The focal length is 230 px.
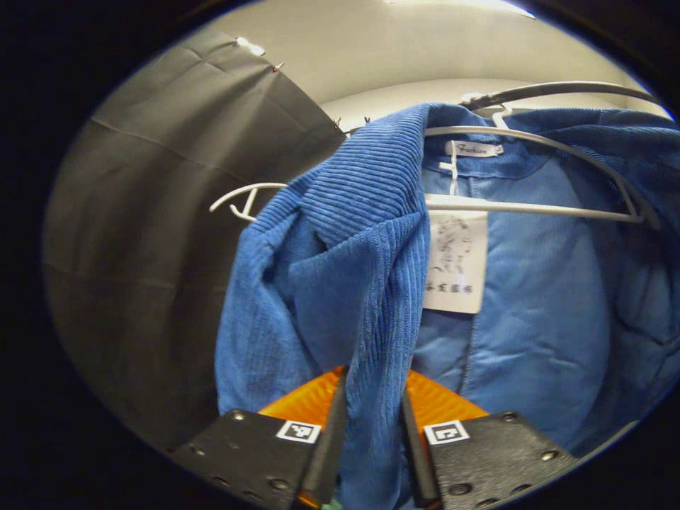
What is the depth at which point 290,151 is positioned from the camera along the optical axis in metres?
0.79

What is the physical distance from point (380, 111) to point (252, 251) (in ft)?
6.75

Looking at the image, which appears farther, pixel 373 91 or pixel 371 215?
pixel 373 91

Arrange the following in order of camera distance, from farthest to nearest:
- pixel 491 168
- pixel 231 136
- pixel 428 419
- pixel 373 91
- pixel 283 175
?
pixel 373 91 > pixel 283 175 > pixel 231 136 > pixel 491 168 > pixel 428 419

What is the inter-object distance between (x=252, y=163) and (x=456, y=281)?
730 mm

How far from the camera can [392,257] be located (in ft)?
0.35

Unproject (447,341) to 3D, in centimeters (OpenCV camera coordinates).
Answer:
(8.3, 7.9, 15.4)

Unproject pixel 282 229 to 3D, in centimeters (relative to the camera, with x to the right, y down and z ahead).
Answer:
(-4.3, -2.1, 16.3)

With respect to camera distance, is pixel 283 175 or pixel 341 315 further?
pixel 283 175

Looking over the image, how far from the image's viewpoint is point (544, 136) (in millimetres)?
117

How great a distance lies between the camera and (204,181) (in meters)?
0.52

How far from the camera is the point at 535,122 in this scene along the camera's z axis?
11.9 cm

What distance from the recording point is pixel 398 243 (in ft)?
0.35

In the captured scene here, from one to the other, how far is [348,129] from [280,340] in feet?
4.32

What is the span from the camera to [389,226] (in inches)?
4.23

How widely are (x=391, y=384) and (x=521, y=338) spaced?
0.12 meters

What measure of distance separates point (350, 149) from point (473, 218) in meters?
0.11

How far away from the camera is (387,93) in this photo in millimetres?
1591

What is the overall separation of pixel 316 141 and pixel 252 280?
979 millimetres

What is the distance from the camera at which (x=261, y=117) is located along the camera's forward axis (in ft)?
2.10

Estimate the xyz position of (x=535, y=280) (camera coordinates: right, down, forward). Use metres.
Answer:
(0.149, 0.022, 0.126)

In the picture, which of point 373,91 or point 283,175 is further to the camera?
point 373,91

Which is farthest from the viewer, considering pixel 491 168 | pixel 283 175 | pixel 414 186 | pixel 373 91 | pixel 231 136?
pixel 373 91
